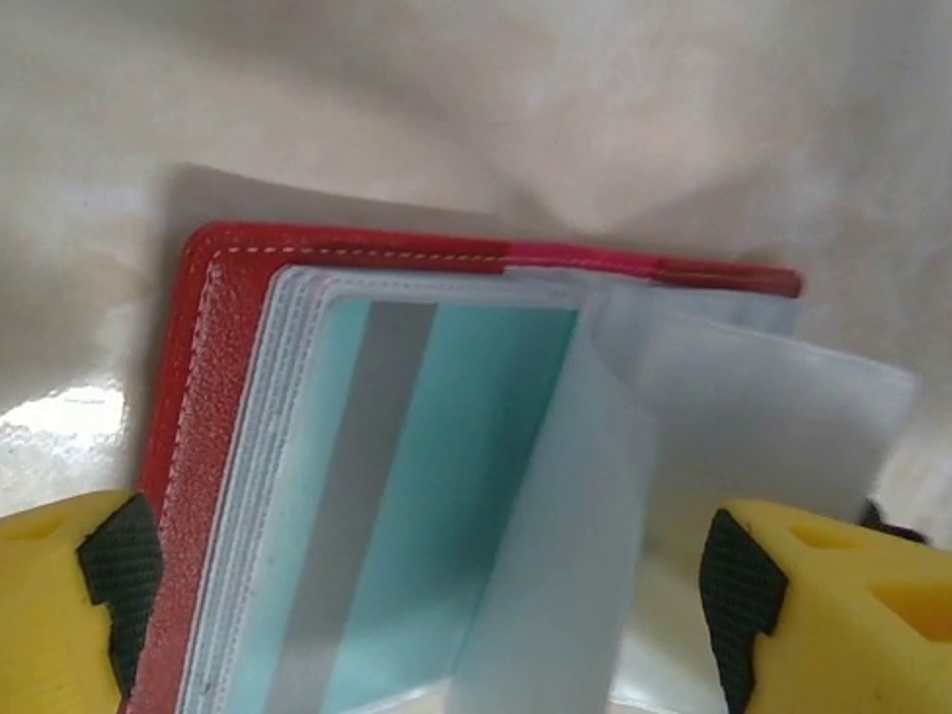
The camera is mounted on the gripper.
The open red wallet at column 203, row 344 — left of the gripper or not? Yes
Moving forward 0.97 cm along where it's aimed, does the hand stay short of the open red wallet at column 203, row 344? Yes
